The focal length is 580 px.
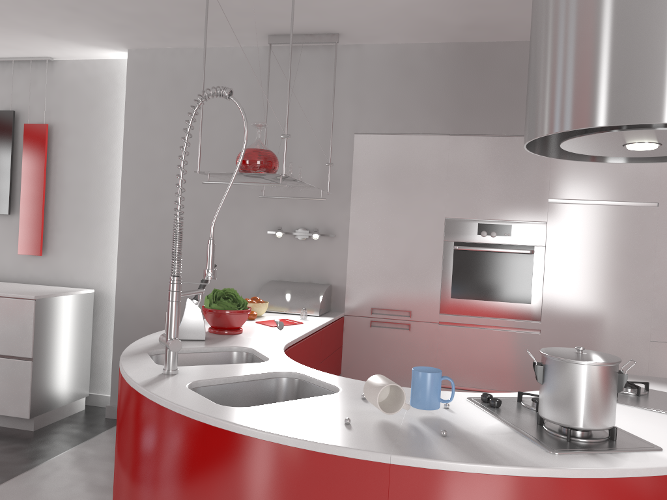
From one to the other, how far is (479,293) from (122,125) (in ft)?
9.31

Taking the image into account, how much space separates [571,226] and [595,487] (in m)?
2.43

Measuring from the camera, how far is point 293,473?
1313 millimetres

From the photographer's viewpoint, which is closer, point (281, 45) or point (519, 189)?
point (519, 189)

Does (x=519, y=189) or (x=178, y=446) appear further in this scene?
(x=519, y=189)

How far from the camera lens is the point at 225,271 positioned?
3892 mm

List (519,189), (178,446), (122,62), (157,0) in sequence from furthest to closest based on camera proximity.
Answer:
(122,62) > (519,189) > (157,0) > (178,446)

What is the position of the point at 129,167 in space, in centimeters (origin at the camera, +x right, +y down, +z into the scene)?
(-143, -58, 405)

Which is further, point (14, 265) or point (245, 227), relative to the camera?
point (14, 265)

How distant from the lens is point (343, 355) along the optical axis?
146 inches

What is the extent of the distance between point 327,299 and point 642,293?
1.84m

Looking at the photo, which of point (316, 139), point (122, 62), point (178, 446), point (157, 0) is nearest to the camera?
point (178, 446)

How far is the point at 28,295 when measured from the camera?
3699 mm

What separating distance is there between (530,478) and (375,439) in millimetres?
343

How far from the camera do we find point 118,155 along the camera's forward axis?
169 inches

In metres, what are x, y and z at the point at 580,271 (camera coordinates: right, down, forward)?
(1.46, 0.12, 3.40)

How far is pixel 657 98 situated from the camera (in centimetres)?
136

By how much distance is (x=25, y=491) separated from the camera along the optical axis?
114 inches

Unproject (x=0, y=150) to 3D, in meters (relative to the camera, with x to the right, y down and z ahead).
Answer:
(-2.56, -0.77, 4.45)

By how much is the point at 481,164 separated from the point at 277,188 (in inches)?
49.2

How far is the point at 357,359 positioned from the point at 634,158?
2.20m

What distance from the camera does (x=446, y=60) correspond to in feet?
11.7

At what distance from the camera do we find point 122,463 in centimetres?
180
